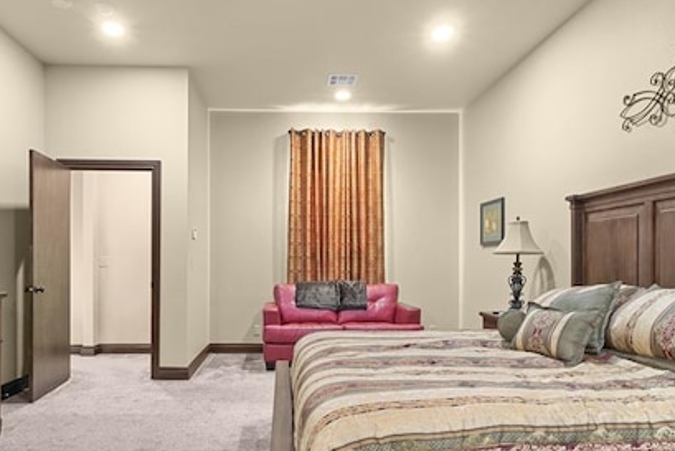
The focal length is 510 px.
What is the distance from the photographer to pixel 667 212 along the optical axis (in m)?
2.90

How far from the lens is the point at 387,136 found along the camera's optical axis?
251 inches

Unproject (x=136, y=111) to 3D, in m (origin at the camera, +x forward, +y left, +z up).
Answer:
(4.62, 1.85, 1.03)

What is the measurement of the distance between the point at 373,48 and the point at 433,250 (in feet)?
8.92

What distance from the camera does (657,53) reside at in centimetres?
314

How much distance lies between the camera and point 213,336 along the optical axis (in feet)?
19.5

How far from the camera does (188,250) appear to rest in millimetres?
4727

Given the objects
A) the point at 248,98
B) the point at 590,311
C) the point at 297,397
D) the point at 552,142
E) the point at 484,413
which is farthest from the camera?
the point at 248,98

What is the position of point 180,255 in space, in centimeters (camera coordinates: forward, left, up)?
(459, 146, -28)

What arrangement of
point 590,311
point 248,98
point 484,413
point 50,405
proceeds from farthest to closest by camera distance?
1. point 248,98
2. point 50,405
3. point 590,311
4. point 484,413

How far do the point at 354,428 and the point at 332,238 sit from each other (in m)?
4.72

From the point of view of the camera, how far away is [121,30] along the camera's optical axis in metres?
3.95

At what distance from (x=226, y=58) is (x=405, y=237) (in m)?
2.99

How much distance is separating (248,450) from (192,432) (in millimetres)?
504

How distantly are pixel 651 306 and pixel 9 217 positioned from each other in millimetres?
4340

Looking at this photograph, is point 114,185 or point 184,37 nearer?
point 184,37

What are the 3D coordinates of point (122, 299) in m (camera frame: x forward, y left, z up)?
(5.95, 2.63, -0.91)

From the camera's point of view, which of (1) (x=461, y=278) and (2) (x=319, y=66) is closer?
(2) (x=319, y=66)

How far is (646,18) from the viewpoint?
325cm

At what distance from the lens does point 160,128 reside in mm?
4638

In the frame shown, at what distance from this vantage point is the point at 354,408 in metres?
1.50

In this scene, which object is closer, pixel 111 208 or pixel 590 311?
pixel 590 311

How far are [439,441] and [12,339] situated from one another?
3.81 m
